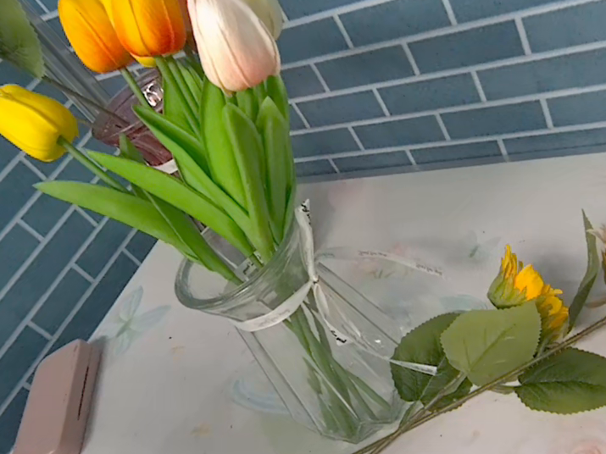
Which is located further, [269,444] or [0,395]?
[0,395]

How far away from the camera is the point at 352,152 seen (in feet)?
2.46

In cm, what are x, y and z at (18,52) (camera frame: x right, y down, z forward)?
(-17.6, -10.1, 45.6)

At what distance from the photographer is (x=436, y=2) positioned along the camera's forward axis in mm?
551

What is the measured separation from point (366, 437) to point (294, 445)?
7.6 centimetres

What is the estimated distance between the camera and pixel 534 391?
37.8 cm

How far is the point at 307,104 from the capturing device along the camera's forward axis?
2.405ft

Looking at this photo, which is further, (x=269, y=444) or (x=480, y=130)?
(x=480, y=130)

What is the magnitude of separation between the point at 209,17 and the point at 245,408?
1.255ft

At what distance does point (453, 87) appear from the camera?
0.60m

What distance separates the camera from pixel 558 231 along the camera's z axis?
1.631ft

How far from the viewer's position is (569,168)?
0.54 m

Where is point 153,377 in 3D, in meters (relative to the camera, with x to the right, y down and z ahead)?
(-0.160, 0.164, 0.699)

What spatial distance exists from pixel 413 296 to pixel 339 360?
0.15m

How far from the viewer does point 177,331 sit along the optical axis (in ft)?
2.41

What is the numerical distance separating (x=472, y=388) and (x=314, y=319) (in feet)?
0.46

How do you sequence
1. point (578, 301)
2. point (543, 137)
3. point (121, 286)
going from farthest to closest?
1. point (121, 286)
2. point (543, 137)
3. point (578, 301)

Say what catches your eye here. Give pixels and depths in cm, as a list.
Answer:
- pink case (52, 412): 70.4 cm
